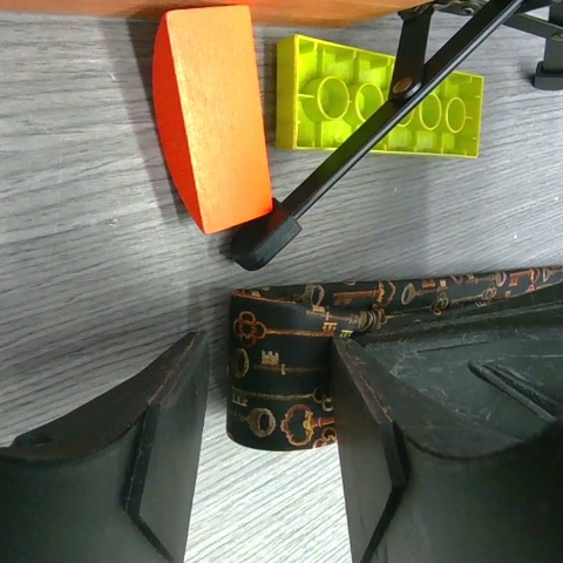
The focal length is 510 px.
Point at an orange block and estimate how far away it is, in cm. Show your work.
Location: (204, 70)
Edge pixels: (157, 125), (262, 113)
Size in the image = sqrt((262 - 157)^2 + (125 - 113)^2) = 106 px
Real size ≈ 2.8 cm
Distance from the camera = focal length * real size / size in the image = 510 * 2.8 / 106 = 13.5 cm
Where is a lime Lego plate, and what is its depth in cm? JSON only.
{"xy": [332, 76], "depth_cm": 15.4}
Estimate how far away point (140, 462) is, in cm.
7.3
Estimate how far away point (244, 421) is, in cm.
14.9
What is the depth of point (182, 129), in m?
0.126
